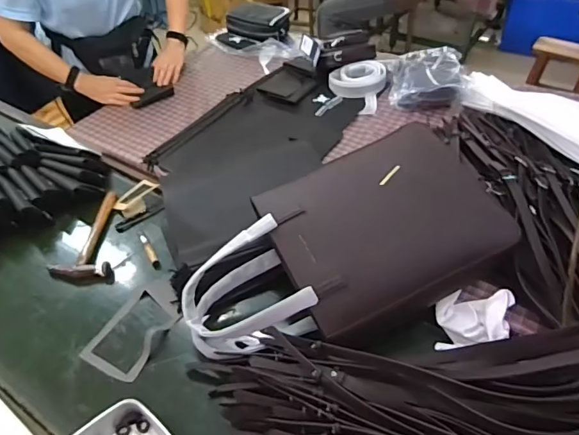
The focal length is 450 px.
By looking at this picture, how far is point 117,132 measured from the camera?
3.900 ft

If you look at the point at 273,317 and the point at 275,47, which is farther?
the point at 275,47

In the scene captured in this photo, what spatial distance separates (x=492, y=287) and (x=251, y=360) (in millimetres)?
429

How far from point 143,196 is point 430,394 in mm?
736

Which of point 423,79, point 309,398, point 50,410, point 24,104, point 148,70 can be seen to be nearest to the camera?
point 309,398

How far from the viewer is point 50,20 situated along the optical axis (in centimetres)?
119.8

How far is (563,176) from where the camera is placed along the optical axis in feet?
2.883

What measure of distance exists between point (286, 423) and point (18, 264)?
2.164ft

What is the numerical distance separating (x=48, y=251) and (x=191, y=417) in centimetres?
50.5

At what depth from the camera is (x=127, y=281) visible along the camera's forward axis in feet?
2.925

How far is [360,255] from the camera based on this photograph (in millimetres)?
747

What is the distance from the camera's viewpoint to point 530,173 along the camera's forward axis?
860 millimetres

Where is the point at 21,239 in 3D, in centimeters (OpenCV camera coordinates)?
(-57.4, 4.7, 96.3)

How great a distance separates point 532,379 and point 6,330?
35.19 inches

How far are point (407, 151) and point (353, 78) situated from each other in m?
0.527

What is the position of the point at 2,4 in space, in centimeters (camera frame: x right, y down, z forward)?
(-72.6, -53.8, 113.9)

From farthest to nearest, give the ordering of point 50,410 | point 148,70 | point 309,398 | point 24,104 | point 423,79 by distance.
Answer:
1. point 24,104
2. point 148,70
3. point 423,79
4. point 50,410
5. point 309,398

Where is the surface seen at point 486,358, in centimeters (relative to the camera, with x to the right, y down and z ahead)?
(30.6, 21.9, 69.9)

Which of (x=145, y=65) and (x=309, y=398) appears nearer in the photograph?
(x=309, y=398)

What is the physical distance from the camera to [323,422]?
0.643 m

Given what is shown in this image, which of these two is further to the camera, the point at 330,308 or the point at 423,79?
the point at 423,79

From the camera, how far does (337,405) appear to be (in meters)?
0.632

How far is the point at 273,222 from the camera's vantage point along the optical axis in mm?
764
